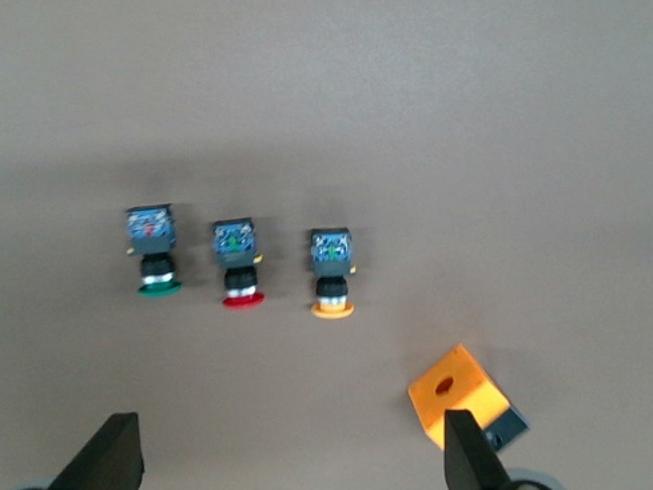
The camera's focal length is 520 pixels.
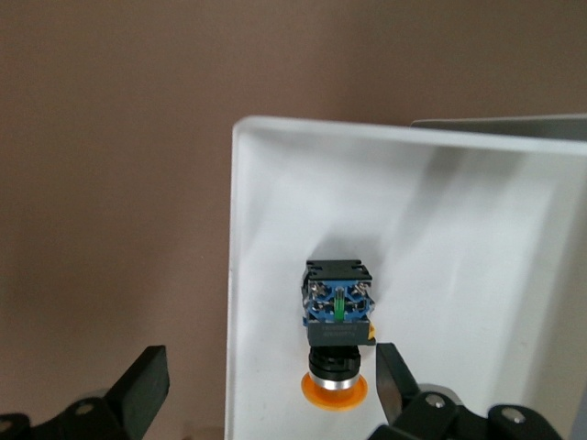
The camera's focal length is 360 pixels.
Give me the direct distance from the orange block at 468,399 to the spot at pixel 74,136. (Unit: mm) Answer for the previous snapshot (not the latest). 409mm or so.
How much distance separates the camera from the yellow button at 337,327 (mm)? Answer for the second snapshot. 190mm or so.
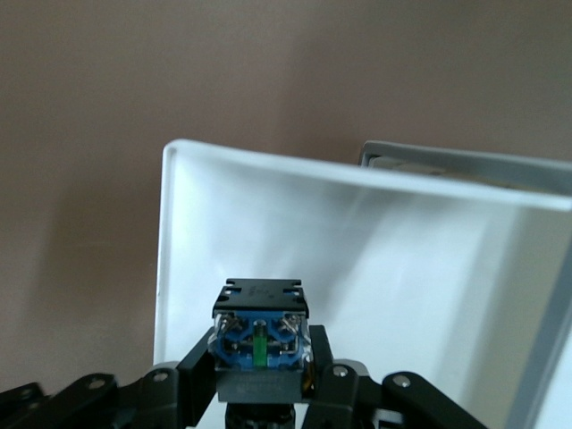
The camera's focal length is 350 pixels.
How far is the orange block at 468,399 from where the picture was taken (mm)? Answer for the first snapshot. Maybe 448mm.
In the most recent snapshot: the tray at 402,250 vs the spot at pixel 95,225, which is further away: The farther one is the spot at pixel 95,225.
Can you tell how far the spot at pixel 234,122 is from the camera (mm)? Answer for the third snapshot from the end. That's 448mm.
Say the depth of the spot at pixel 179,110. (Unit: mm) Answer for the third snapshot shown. The camera is 366mm from the spot at pixel 179,110.
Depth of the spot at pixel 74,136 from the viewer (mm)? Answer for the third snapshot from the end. It's about 441mm away.
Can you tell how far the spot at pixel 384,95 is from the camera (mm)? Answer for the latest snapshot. Roughly 387mm.
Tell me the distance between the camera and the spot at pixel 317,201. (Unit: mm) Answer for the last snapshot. Close to 214mm.
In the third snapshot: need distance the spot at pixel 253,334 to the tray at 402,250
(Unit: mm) approx 146mm
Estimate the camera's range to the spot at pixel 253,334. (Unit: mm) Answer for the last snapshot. The spot at pixel 253,334 sits about 126mm away.
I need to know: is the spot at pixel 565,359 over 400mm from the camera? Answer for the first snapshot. Yes
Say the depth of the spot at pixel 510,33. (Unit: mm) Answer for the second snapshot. The camera is 375mm from the spot at pixel 510,33.
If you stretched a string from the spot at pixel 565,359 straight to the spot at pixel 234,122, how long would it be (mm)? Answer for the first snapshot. ~405mm
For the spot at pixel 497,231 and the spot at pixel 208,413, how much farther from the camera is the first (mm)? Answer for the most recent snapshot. I'd say 43mm.
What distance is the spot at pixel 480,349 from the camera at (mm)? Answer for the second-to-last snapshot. About 239mm.
